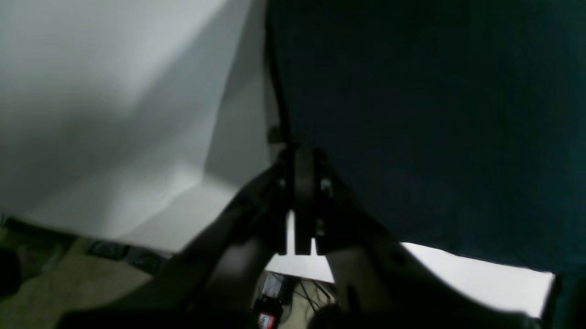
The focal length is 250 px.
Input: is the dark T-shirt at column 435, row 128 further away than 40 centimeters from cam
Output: no
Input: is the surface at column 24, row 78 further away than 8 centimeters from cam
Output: yes
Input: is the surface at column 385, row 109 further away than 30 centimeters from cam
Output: no
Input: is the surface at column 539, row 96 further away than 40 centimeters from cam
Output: no
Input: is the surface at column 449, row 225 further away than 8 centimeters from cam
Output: yes
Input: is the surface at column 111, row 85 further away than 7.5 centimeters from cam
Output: yes
